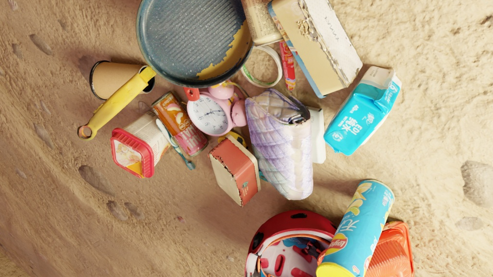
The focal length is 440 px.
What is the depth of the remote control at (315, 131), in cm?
82.4
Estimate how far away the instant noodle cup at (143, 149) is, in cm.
104.3
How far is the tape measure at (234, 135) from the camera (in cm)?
94.1
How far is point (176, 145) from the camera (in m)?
1.031
